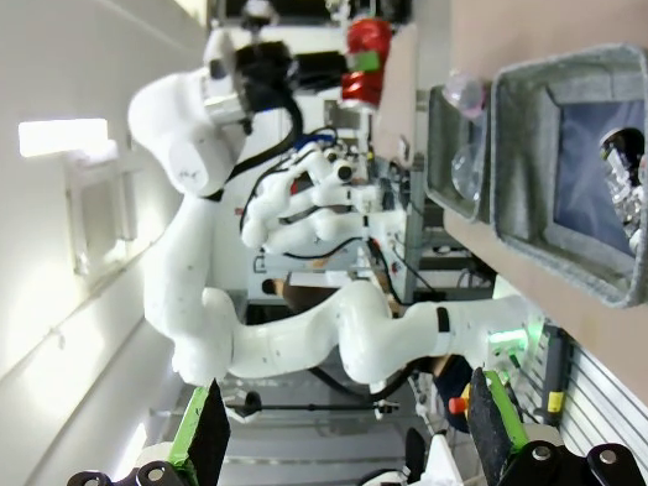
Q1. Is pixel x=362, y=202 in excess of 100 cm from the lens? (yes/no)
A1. yes

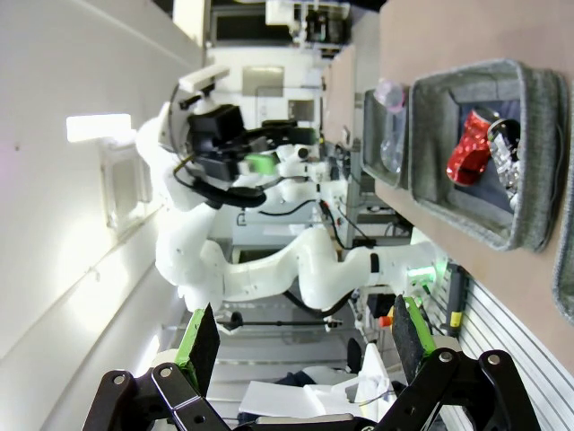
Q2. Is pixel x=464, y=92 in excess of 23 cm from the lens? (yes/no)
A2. yes

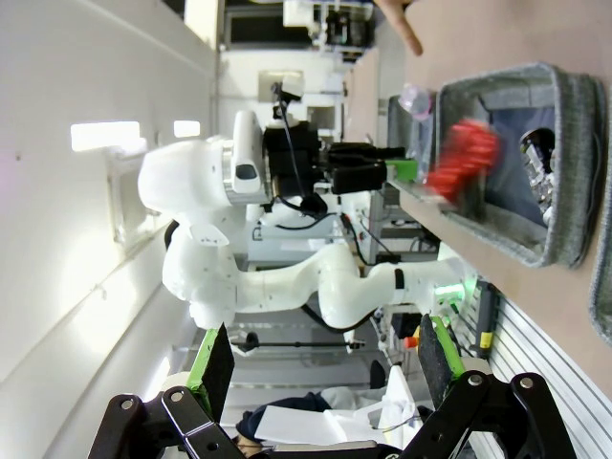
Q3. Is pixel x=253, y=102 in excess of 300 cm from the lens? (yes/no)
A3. yes

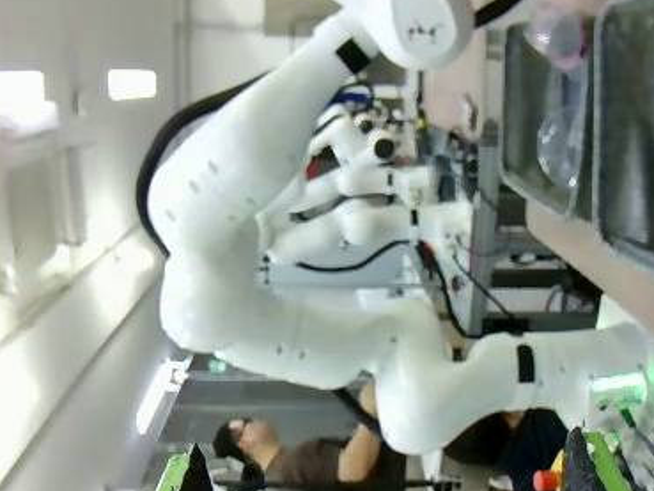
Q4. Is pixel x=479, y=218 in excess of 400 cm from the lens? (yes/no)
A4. no

